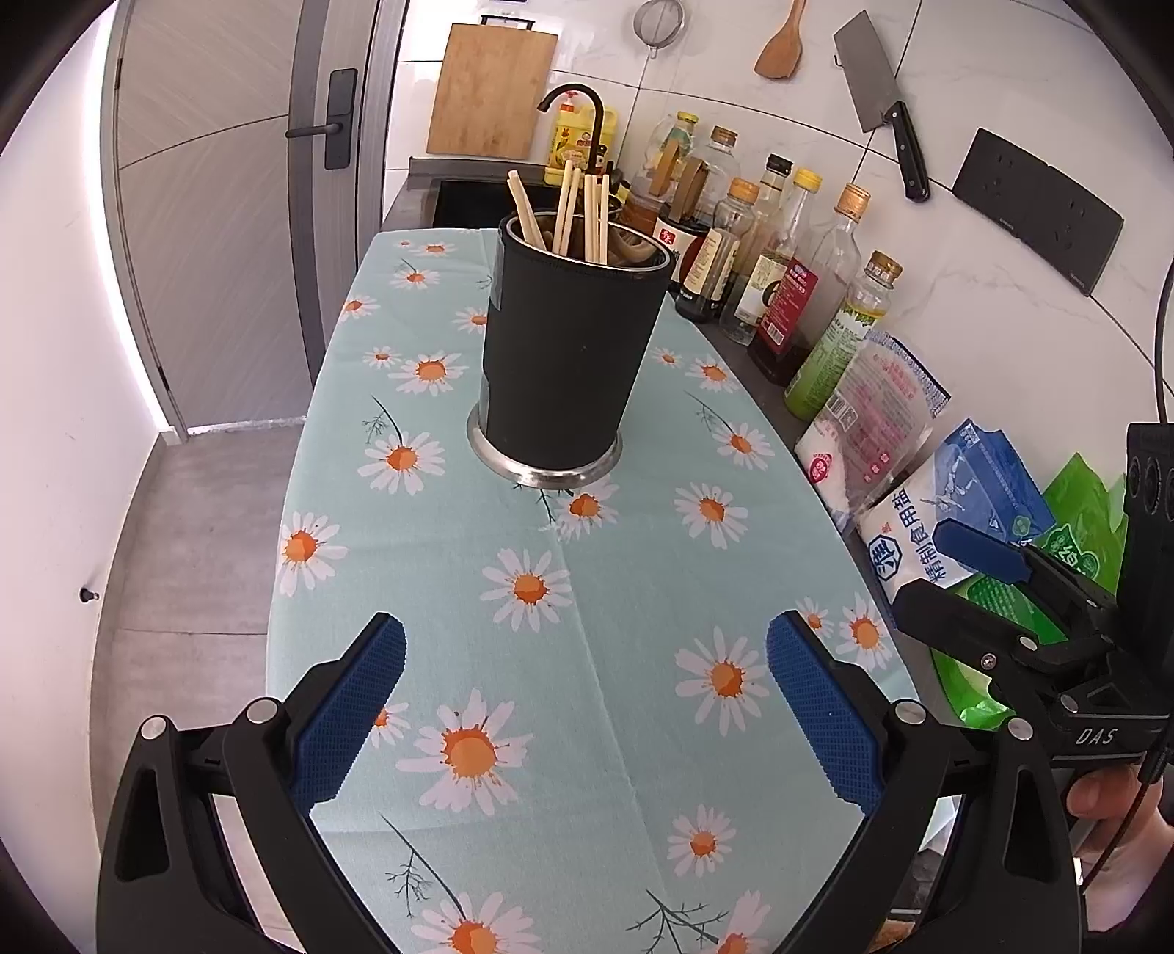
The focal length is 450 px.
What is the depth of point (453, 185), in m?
0.857
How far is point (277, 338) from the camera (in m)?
1.117
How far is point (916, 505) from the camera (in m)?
0.303
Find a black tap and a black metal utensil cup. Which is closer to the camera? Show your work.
Black tap: pixel (596, 133), depth ~ 78.2 cm
Black metal utensil cup: pixel (569, 329), depth ~ 23.4 cm
Compare the depths: 23.4 < 78.2
Closer to the camera: black metal utensil cup
